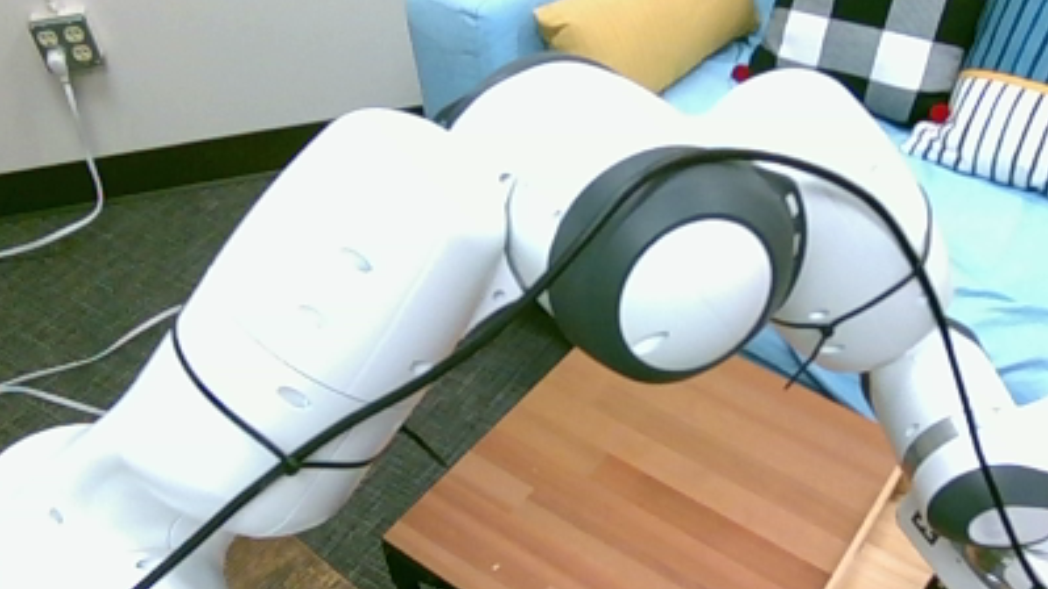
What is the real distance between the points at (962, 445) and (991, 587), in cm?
20.1
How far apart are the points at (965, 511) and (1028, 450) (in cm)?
6.0
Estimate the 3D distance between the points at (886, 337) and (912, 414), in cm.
23.0
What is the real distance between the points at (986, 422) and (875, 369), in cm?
19.8
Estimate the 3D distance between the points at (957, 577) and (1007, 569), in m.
0.087
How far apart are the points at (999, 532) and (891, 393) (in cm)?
12.7
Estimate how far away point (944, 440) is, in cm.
74.7
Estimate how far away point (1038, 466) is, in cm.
72.4
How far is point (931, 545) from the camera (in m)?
0.932
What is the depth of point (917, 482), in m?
0.763
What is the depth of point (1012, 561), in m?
0.819
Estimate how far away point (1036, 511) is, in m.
0.728
